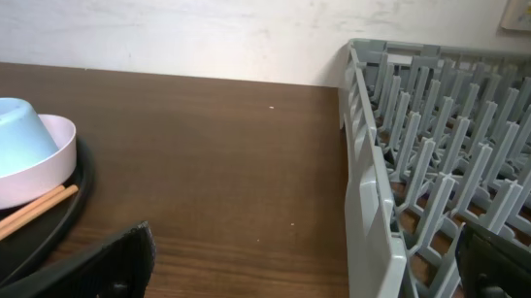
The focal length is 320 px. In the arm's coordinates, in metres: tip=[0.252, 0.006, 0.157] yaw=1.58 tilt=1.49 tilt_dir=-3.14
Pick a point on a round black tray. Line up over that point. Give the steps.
Round black tray: at (22, 250)
Where the gripper would land: below the image
Gap right in the image: about -0.233 m
Gap up in the image: about 0.115 m
Image right, in the arm's axes = (cos(yaw), sin(yaw)) = (cos(1.58), sin(1.58)) = (-0.009, 1.000)
Image up, in the arm's axes = (-sin(yaw), cos(yaw)) = (-1.000, -0.009)
Move = gap right * image right + gap up * image up = -0.233 * (-0.009, 1.000) + 0.115 * (-1.000, -0.009) = (-0.113, -0.234) m
New position = tip + move = (0.252, 0.006) + (-0.113, -0.234) = (0.139, -0.228) m
Length of the move = sqrt((-0.113)^2 + (-0.234)^2) = 0.260 m
Already lined up (within 0.02 m)? 0.260 >= 0.02, so no
